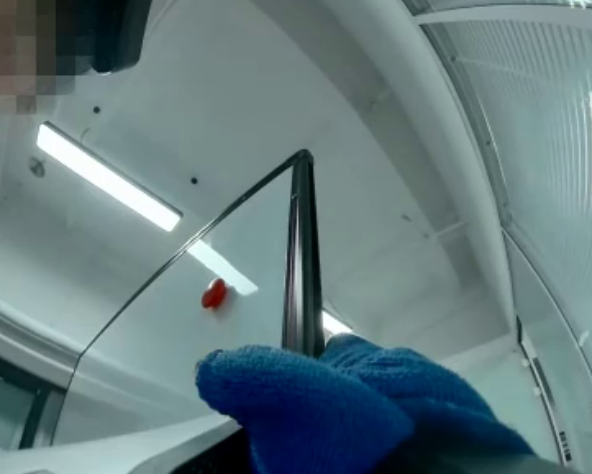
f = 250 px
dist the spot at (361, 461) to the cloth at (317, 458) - 13 mm
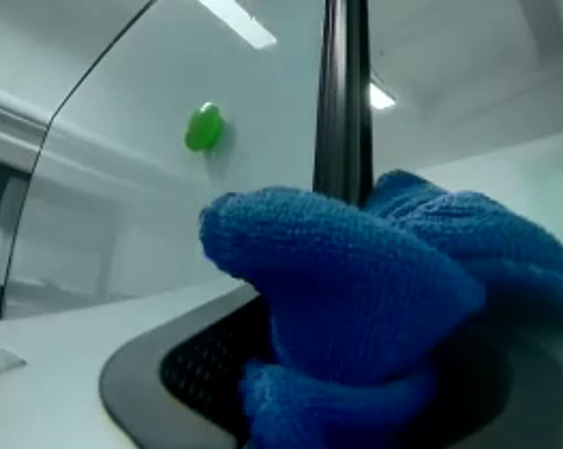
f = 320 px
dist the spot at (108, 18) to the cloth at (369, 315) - 3068 mm
